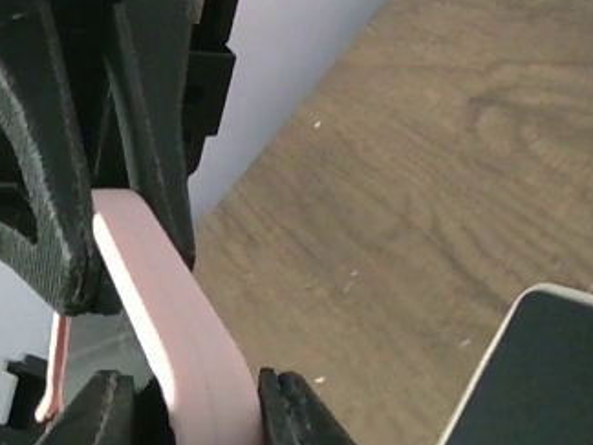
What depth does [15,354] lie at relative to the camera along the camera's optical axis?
776 mm

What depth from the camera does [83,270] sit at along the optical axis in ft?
0.37

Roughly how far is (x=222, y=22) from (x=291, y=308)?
0.38m

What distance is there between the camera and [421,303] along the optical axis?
0.46 m

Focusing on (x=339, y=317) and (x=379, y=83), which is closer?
(x=339, y=317)

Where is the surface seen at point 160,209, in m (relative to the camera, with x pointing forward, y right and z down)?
(0.126, -0.024, -0.002)

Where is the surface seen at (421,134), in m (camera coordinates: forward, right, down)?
(0.549, 0.092, -0.066)

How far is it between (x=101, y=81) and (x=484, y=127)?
1.271 ft

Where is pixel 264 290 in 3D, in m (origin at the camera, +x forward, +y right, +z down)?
(0.586, -0.027, 0.054)

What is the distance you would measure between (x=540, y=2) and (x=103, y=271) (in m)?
0.49

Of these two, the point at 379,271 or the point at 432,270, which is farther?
the point at 379,271

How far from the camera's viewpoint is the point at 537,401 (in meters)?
0.36

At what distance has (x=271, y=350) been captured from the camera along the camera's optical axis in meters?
0.54

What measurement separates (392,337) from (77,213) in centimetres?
36.9

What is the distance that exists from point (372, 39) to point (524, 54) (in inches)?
7.37

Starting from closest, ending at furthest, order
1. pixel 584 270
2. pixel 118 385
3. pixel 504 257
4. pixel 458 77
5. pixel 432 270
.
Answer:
pixel 118 385, pixel 584 270, pixel 504 257, pixel 432 270, pixel 458 77

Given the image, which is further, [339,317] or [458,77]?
[458,77]

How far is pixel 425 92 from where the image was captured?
22.55 inches

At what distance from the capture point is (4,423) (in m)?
0.42

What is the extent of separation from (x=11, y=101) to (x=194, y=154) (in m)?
0.09

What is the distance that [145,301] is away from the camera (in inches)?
3.75

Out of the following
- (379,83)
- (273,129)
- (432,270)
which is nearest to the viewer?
(432,270)

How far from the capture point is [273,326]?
55.4 centimetres
